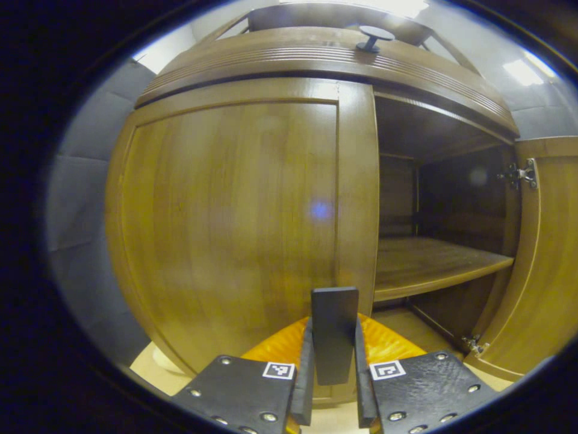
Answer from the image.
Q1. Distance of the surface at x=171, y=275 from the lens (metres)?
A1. 0.157 m.

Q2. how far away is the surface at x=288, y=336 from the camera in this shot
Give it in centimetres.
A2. 10.4 cm.

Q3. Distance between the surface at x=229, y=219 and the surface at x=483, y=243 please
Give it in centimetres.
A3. 41.2 cm.

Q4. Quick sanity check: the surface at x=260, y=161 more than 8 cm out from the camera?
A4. Yes.

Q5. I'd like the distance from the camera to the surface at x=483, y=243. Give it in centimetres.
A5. 21.6 cm.

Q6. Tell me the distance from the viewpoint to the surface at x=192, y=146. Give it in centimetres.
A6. 15.0 cm.

